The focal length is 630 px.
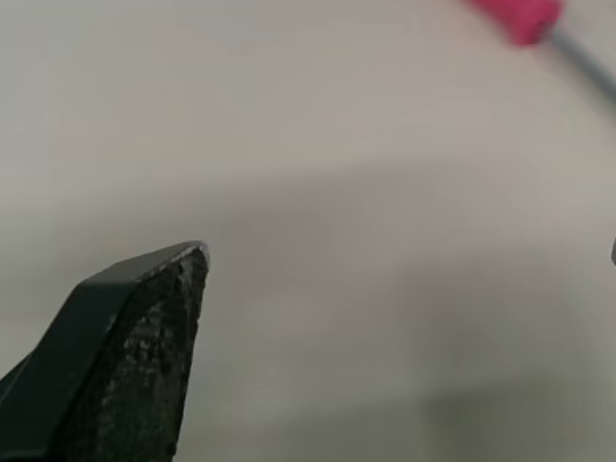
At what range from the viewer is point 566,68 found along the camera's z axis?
0.184 metres

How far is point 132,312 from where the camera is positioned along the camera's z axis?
0.240 feet

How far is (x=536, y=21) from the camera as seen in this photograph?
18.5cm

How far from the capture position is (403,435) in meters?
0.117

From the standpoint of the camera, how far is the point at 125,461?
0.071m

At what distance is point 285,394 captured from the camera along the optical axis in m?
0.114

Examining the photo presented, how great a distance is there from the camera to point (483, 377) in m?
0.120

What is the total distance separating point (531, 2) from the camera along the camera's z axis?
18.5 centimetres
